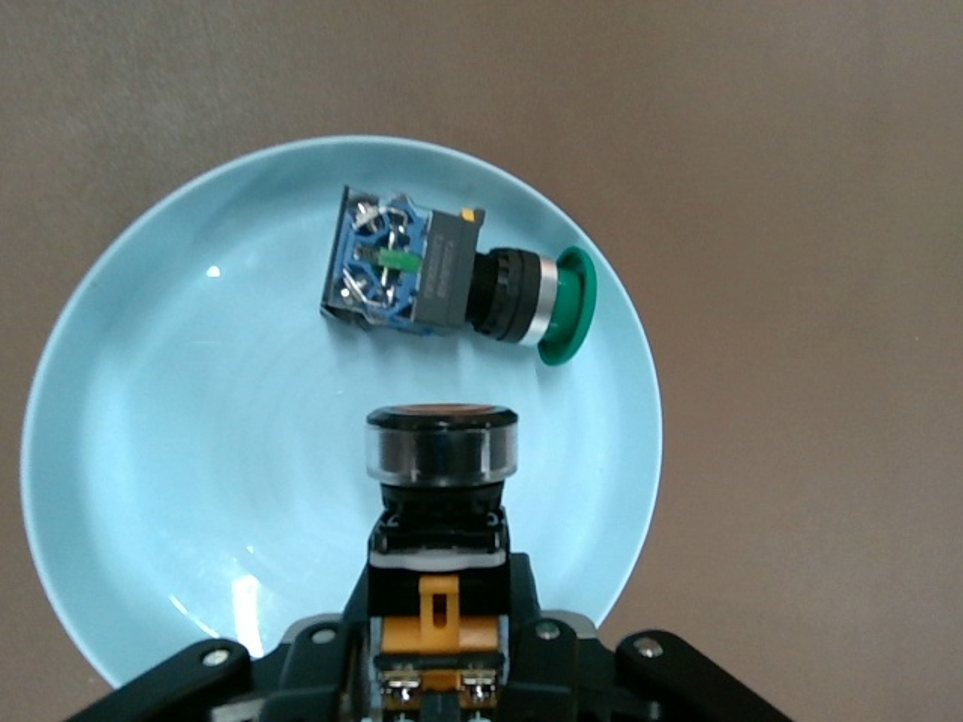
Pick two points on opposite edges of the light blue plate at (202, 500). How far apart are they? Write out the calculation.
Actual span: about 17.8 cm
Edge pixels: (25, 436), (650, 356)
Span in pixels = sqrt((650 - 25)^2 + (436 - 356)^2) = 630 px
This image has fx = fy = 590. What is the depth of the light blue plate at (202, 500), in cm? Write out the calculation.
Distance = focal length * actual span / span in pixels = 590 * 17.8 / 630 = 16.7 cm
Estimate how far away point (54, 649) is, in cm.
15.8
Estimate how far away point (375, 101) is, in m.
0.185
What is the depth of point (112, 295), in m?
0.150
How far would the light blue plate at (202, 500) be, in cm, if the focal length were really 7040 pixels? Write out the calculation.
Distance = focal length * actual span / span in pixels = 7040 * 17.8 / 630 = 198.9 cm
